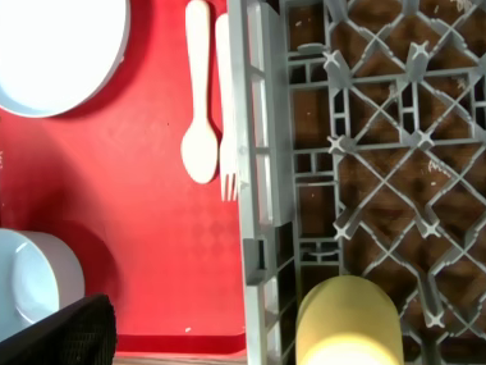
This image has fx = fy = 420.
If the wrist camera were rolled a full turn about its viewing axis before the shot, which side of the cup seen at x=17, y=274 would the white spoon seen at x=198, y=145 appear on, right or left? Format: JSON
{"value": "right"}
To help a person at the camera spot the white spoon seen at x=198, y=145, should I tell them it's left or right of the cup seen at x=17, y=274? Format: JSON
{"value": "right"}
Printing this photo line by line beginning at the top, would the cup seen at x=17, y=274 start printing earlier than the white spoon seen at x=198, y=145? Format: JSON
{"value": "no"}
